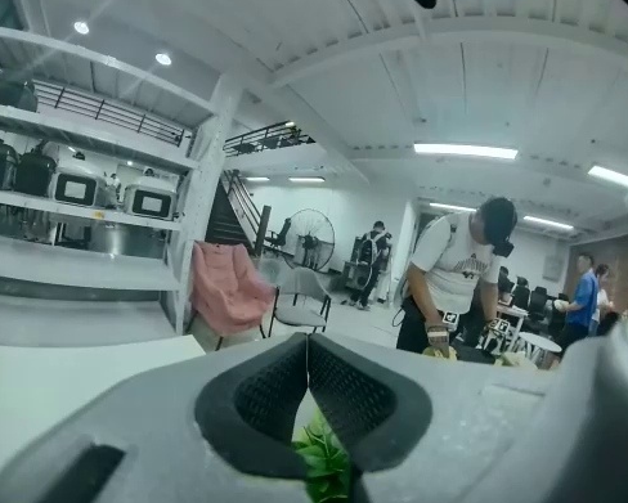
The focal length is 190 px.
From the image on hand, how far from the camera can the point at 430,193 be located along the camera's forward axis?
4.500 meters

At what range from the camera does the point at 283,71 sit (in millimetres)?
1622

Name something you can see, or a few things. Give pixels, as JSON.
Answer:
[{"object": "leaves", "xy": [327, 467]}]

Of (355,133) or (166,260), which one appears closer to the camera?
(166,260)

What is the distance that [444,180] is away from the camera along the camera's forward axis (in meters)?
3.708

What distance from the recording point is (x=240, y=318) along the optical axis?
1439mm

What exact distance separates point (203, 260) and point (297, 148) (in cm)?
379.2

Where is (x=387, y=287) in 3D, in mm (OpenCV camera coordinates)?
(1692, 834, 4282)

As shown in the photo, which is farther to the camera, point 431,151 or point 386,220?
point 386,220

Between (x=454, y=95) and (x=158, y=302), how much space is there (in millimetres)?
3756

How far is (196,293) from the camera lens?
1528 mm

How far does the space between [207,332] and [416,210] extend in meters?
5.287

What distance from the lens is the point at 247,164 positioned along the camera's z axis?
5.471 metres

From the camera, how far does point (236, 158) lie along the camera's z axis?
587.6cm

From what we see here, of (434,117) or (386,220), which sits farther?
(386,220)

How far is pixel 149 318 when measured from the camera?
1.327 metres

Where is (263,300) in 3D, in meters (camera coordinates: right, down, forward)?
(-0.466, 0.456, 1.734)

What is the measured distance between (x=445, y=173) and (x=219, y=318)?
14.669 feet
